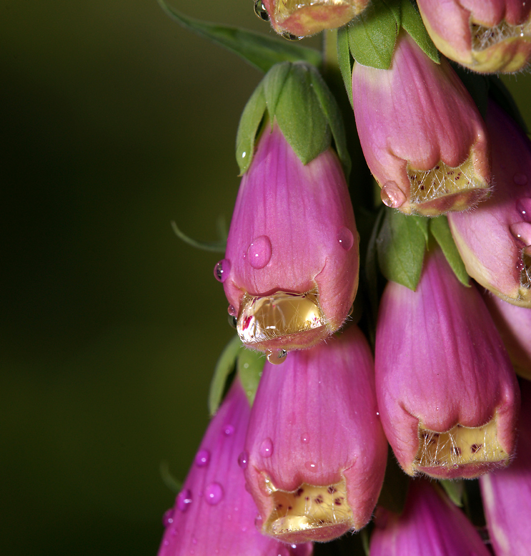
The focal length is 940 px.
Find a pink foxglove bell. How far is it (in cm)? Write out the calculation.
Pixel: (443, 378)
Endpoints: (427, 254), (463, 476)
Apparent size = √((463 - 427)² + (476 - 254)²) = 225 px
Physical size ≈ 3.6 cm
Distance = focal length · physical size / apparent size = 940 · 3.6 / 225 = 15.0 cm
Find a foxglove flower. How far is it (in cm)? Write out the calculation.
Pixel: (290, 248)
Endpoints: (278, 128), (285, 348)
Apparent size = √((285 - 278)² + (348 - 128)²) = 220 px
Physical size ≈ 3.4 cm
Distance = focal length · physical size / apparent size = 940 · 3.4 / 220 = 14.5 cm
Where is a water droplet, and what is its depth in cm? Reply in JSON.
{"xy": [259, 252], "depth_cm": 14.3}
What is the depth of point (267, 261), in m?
0.142
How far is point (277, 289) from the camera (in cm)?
14.1
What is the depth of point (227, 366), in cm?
19.1
